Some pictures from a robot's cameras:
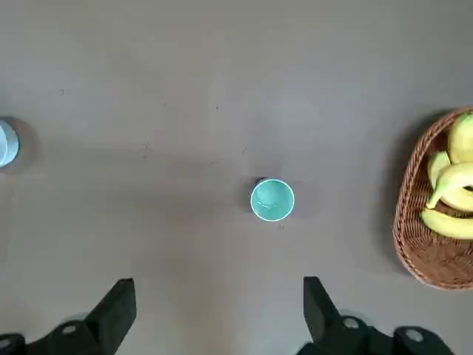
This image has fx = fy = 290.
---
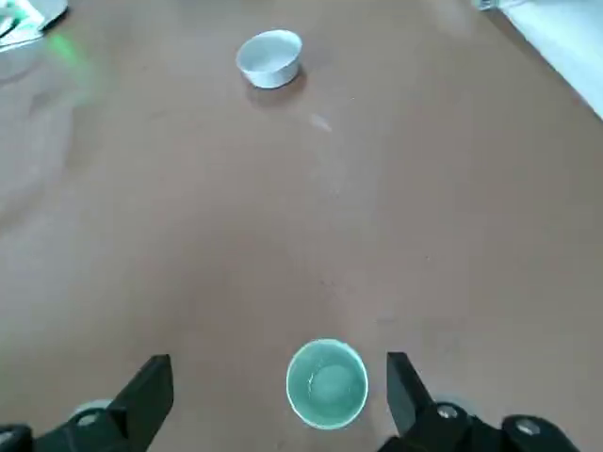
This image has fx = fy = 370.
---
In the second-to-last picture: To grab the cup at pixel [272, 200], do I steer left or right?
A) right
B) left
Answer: A)
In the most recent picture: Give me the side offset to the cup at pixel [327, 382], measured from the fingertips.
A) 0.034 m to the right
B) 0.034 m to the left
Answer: A)
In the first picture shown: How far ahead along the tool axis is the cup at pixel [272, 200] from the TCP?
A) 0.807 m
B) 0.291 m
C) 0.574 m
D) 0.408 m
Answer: D)
